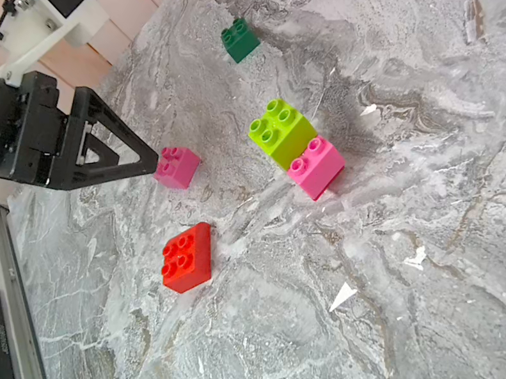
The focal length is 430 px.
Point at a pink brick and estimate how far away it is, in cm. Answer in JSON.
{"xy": [319, 163], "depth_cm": 27.4}
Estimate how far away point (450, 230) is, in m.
0.246
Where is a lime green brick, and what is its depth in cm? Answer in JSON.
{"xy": [281, 131], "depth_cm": 27.6}
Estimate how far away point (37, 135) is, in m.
0.266
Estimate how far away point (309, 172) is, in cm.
27.5
